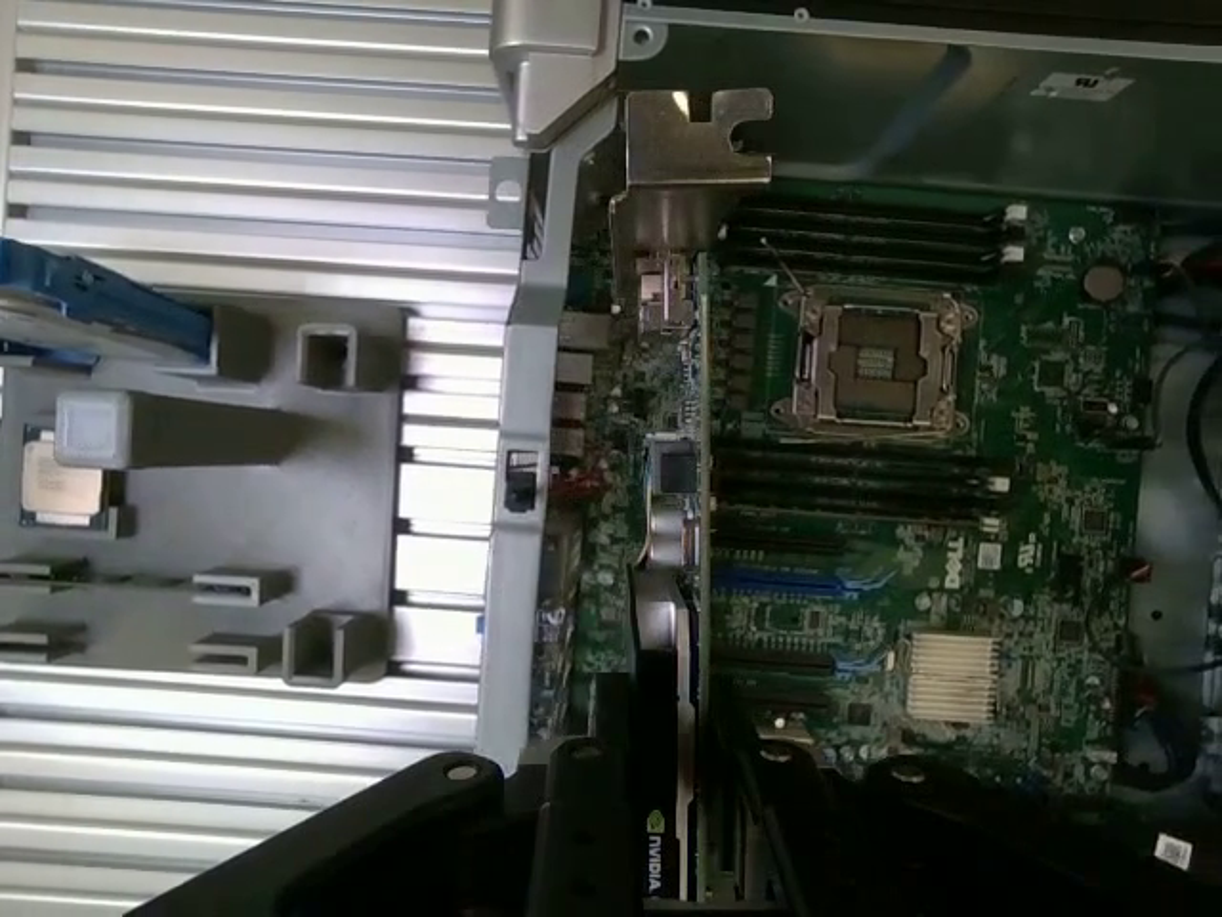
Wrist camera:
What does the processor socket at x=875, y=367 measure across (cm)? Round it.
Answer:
8 cm
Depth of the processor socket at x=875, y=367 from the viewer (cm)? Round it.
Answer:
38 cm
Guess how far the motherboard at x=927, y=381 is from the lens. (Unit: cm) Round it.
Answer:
38 cm
